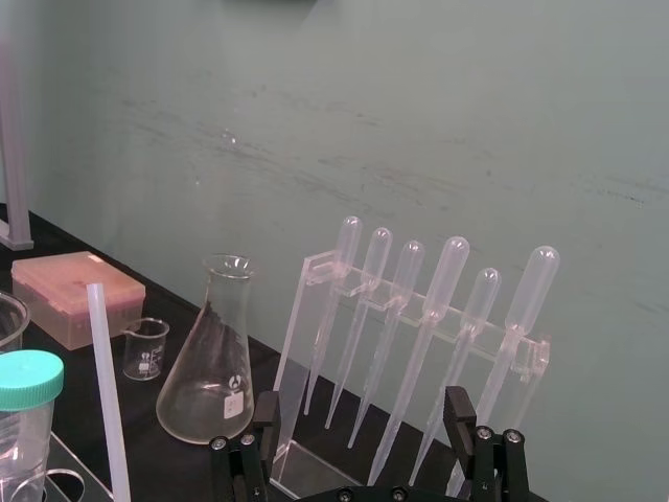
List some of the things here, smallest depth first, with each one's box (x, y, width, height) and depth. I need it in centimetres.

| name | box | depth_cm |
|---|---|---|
| plastic transfer pipette | [446, 246, 113, 250] | 21.9 |
| plastic transfer pipette | [409, 268, 91, 217] | 23.1 |
| translucent plastic stand | [45, 433, 68, 69] | 23.2 |
| plastic transfer pipette | [367, 236, 102, 249] | 23.2 |
| plastic transfer pipette | [348, 241, 76, 208] | 25.0 |
| plastic transfer pipette | [325, 227, 67, 202] | 25.9 |
| small glass beaker | [0, 292, 29, 61] | 26.5 |
| plastic transfer pipette | [304, 216, 58, 199] | 27.2 |
| glass Erlenmeyer flask | [156, 254, 98, 190] | 33.1 |
| clear acrylic tube holder | [272, 251, 278, 247] | 33.5 |
| small glass beaker | [121, 318, 48, 63] | 39.2 |
| pink plastic box | [11, 252, 134, 97] | 41.3 |
| translucent plastic stand | [272, 216, 287, 282] | 67.0 |

